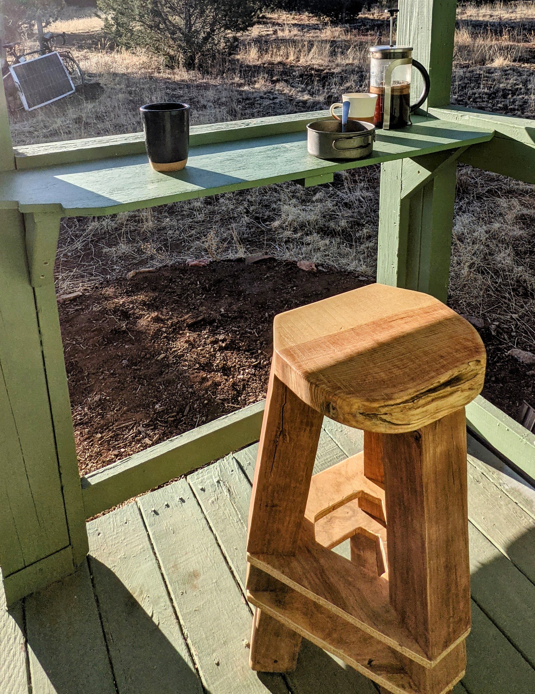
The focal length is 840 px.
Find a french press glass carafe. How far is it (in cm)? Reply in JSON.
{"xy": [395, 83], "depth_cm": 185.1}
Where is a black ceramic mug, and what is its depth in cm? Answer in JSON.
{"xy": [166, 135], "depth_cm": 160.6}
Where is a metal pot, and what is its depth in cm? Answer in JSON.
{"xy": [340, 141], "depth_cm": 168.5}
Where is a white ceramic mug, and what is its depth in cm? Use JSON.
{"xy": [357, 107], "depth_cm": 183.2}
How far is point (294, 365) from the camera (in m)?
1.309
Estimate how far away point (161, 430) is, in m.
2.755
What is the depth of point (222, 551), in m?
1.912
